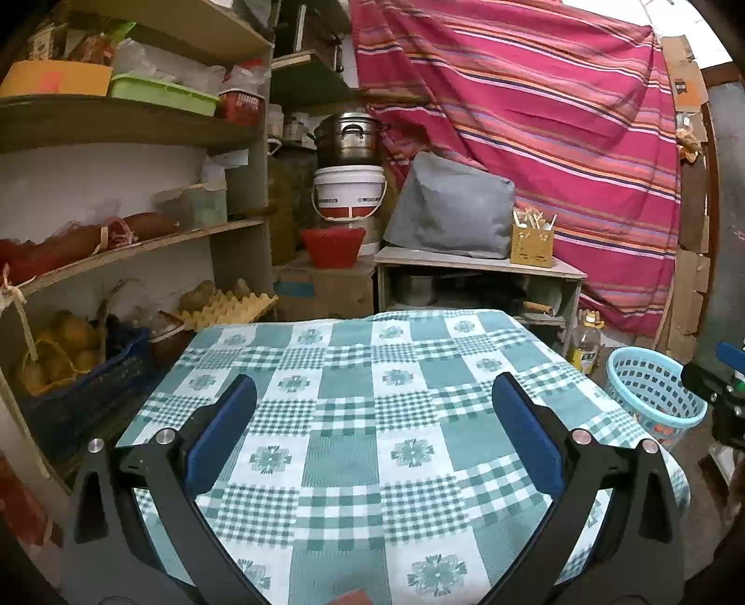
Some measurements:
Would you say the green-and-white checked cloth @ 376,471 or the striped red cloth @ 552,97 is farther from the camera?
The striped red cloth is further away.
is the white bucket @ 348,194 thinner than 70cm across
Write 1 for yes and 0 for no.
1
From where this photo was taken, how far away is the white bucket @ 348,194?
Maybe 107.1cm.
